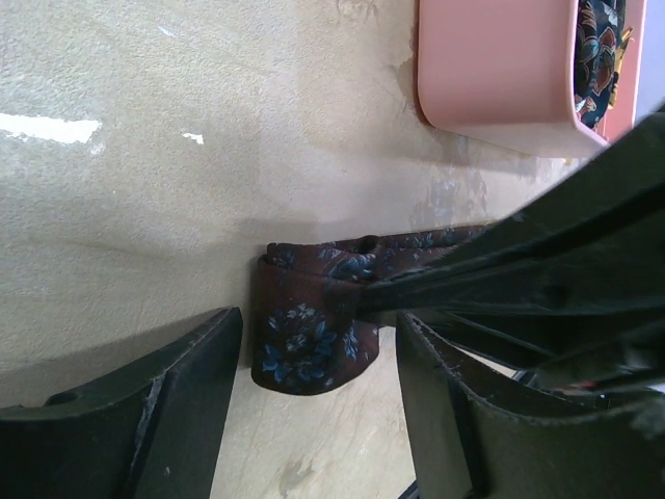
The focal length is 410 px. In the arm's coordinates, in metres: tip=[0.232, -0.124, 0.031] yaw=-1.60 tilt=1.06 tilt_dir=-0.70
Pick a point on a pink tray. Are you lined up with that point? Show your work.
Pink tray: pixel (495, 59)
Spot straight below the gripper: (306, 317)
Error right in the image ≈ 0.103 m
Error up in the image ≈ 0.116 m
Image right, in the arm's axes = (cos(yaw), sin(yaw)) = (cos(-1.60), sin(-1.60)) = (-0.029, -1.000)
Image up, in the arm's axes = (-sin(yaw), cos(yaw)) = (1.000, -0.029)
Move = error right × image right + error up × image up = 0.103 × (-0.029, -1.000) + 0.116 × (1.000, -0.029) = (0.113, -0.106) m
Target = tip + move = (0.232, -0.124) + (0.113, -0.106) = (0.345, -0.230) m
Length of the move = √(0.113² + (-0.106)²) = 0.155 m
Lined up (within 0.02 m)? 0.155 ≥ 0.02, so no
